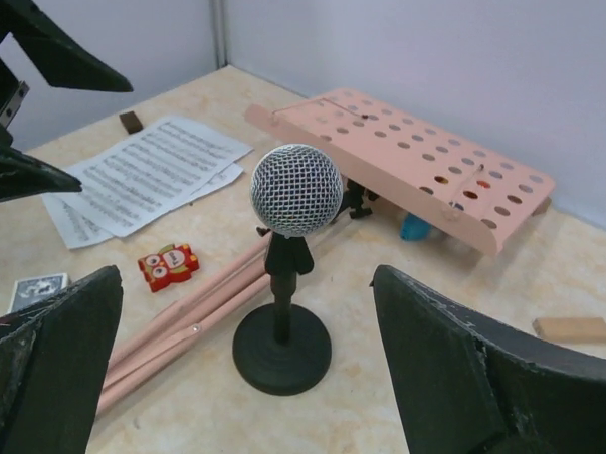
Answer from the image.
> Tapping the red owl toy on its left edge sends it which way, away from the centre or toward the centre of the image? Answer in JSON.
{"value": "toward the centre"}
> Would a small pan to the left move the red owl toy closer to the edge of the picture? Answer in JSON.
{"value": "no"}
